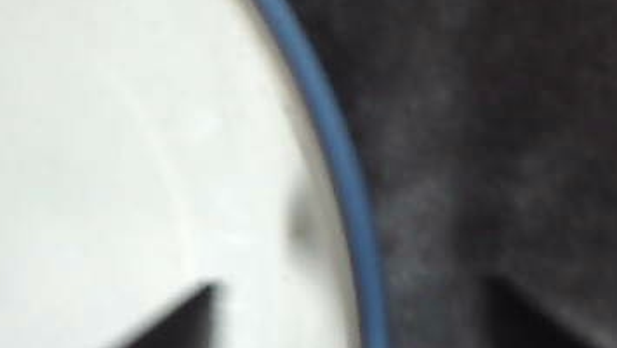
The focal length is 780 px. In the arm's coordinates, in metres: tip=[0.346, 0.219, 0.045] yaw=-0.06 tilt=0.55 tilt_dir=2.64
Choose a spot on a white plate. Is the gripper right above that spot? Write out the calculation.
White plate: pixel (46, 117)
Where the gripper would land: (358, 301)
Offset right in the picture ~ -0.068 m
Offset up in the picture ~ 0.024 m
Picture right, in the arm's axes = (cos(yaw), sin(yaw)) = (cos(-0.06), sin(-0.06)) = (0.998, -0.060)
Picture up, in the arm's axes = (-sin(yaw), cos(yaw)) = (0.060, 0.998)
Move = offset right * picture right + offset up * picture up = -0.068 * (0.998, -0.060) + 0.024 * (0.060, 0.998) = (-0.066, 0.028) m
Goal = tip + move = (0.346, 0.219) + (-0.066, 0.028) = (0.280, 0.247) m
Length of the move = sqrt((-0.066)**2 + 0.028**2) = 0.072 m
Lined up (within 0.02 m)? 0.072 >= 0.02, so no
